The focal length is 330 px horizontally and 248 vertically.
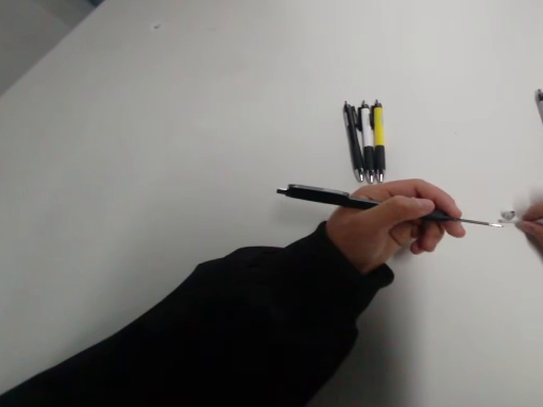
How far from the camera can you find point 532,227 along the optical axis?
0.794 feet

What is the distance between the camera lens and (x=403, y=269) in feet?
0.960

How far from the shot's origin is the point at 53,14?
1.330 metres

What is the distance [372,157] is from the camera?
335 millimetres

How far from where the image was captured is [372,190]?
0.822 ft

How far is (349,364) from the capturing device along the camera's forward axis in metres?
0.260
